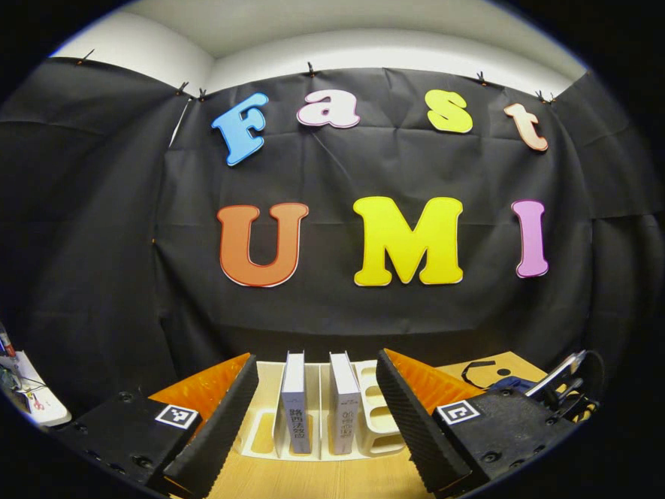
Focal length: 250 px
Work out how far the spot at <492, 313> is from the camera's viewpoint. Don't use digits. Twenty-five inches.
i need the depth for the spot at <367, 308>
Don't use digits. Twenty-six inches.
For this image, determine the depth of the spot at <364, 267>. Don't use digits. Twenty-six inches.
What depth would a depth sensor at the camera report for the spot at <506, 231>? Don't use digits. Twenty-six inches.
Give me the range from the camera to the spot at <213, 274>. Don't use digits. Twenty-seven inches.
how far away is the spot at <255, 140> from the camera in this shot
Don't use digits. Twenty-nine inches.
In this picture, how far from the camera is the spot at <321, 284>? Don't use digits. Twenty-seven inches.
